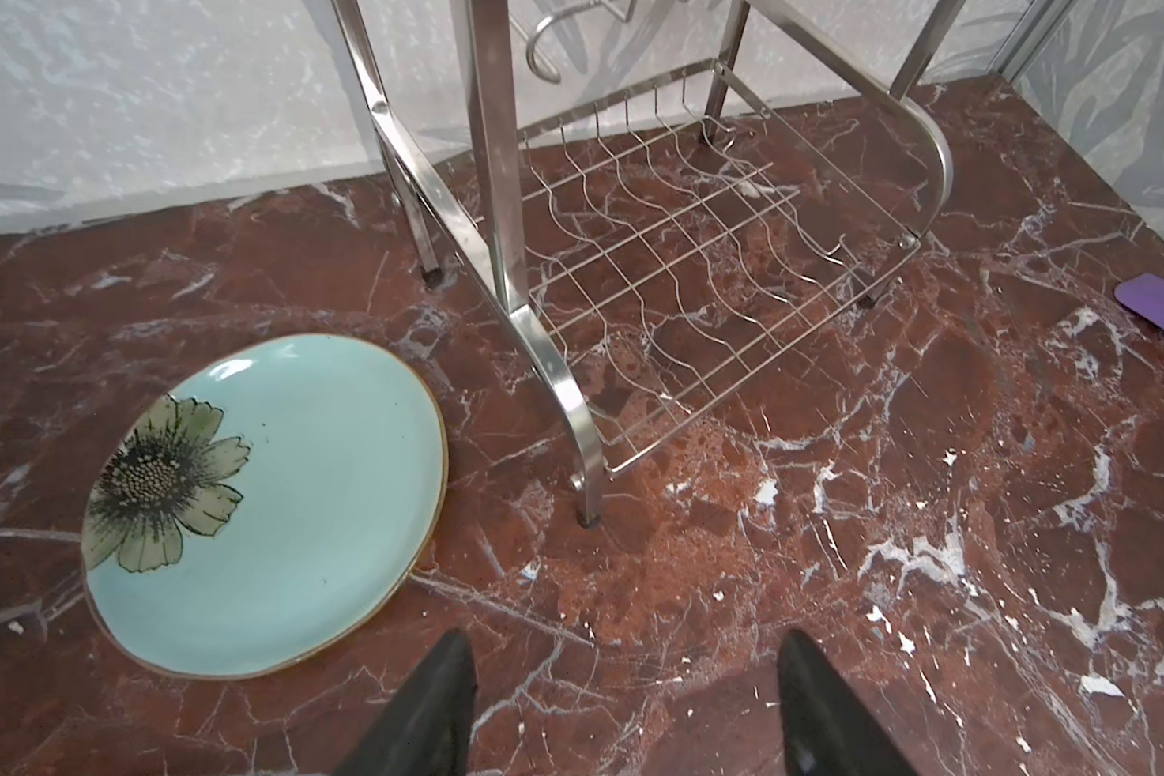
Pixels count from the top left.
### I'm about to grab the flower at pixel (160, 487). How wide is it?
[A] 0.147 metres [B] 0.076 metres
B

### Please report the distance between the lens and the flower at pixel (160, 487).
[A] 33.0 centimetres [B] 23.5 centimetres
A

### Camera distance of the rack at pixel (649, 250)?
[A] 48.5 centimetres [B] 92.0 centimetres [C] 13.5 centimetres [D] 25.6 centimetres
A

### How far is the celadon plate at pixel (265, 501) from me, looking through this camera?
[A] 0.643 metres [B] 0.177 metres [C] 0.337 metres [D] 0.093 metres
C

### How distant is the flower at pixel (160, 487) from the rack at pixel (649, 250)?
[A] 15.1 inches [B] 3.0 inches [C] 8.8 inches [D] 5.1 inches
A

